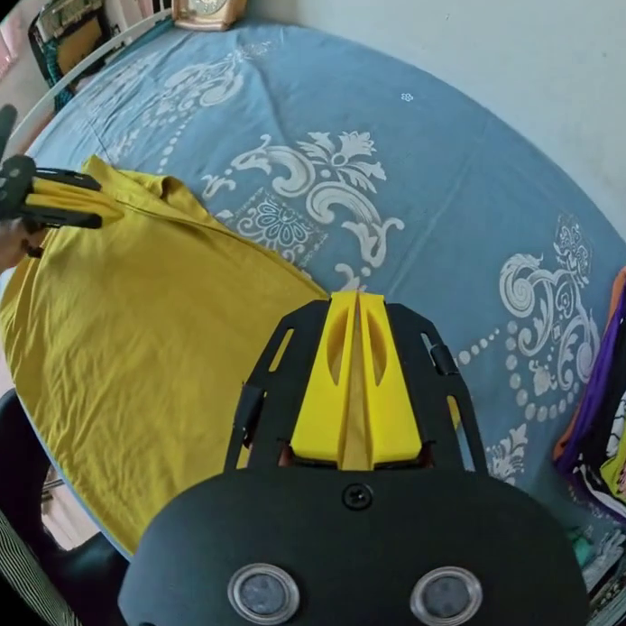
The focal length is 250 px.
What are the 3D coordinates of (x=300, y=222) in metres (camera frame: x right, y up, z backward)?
(-0.021, 0.135, -0.366)

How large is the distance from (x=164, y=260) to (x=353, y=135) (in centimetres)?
38.3

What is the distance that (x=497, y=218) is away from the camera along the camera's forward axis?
1.138 ft

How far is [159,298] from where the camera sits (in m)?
0.338

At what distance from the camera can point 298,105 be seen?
16.29 inches

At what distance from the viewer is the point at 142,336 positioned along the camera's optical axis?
1.076 feet

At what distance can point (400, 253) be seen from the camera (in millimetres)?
347

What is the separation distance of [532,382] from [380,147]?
1.588 ft

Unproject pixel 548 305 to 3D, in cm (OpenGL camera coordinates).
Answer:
(40.7, 0.9, -31.3)

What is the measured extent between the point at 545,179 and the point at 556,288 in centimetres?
27.8

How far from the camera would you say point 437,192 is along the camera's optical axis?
0.361 metres

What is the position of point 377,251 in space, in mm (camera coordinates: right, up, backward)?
(92, 90, -350)

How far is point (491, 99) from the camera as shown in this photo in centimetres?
37.2

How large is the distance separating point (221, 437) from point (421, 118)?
65.3 cm

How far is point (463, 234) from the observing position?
1.134 feet

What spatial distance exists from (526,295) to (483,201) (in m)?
0.185

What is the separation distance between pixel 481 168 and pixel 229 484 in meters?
0.562

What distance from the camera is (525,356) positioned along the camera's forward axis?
30.2 centimetres
